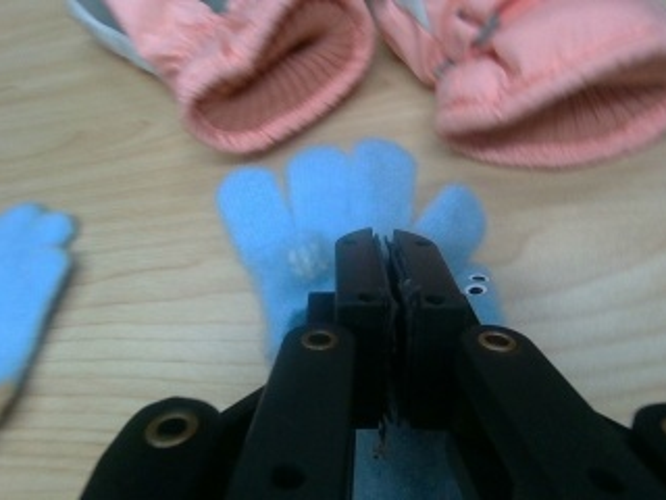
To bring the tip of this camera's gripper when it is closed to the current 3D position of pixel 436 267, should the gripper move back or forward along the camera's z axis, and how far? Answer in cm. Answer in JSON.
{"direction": "back", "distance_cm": 2.0}

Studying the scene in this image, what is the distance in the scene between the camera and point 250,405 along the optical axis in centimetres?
6.8

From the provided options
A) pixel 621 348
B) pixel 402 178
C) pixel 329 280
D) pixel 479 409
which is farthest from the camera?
pixel 402 178

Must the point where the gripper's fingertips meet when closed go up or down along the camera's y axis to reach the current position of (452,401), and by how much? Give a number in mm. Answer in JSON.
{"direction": "down", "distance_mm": 19}

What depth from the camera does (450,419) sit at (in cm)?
7.8

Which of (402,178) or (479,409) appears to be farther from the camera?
(402,178)

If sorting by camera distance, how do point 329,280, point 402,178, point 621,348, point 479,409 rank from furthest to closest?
point 402,178 > point 329,280 > point 621,348 > point 479,409

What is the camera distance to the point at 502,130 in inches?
7.00

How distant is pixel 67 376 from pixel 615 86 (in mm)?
237

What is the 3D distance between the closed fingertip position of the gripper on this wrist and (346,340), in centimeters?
4.0

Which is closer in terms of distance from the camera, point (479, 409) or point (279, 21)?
point (479, 409)

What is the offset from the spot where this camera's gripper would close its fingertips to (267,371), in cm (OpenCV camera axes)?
(-3.3, 3.7, 4.9)

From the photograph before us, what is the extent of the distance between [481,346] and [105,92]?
28.6 cm

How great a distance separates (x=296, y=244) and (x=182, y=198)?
0.071 metres

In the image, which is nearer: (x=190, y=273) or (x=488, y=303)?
(x=488, y=303)

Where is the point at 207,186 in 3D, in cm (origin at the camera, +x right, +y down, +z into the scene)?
(-6.0, -3.0, 21.6)

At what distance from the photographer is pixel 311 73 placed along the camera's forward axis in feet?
0.691

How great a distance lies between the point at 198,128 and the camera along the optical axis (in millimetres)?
194

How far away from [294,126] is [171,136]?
0.076 m

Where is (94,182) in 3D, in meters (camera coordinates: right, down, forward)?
(-0.124, -0.035, 0.236)

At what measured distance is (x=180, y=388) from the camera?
166 mm

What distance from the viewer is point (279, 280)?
176 millimetres

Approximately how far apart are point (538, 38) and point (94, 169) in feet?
0.715

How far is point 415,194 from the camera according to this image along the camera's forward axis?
188 millimetres

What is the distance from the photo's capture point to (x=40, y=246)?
0.676 feet

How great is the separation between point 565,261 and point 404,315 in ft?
0.342

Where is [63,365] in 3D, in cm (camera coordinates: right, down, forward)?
(-10.8, 4.7, 18.2)
